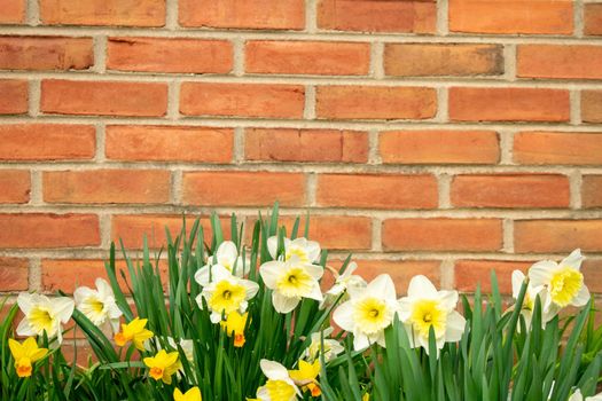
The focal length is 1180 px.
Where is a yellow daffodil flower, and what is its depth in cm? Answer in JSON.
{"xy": [25, 355], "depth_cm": 162.6}
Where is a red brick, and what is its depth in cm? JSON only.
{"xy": [107, 186], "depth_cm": 196.2}
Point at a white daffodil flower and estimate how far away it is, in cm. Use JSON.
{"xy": [430, 314], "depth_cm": 151.6}
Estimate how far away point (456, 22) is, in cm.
199.2
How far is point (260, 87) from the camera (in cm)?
197.7
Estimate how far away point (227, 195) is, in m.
1.974
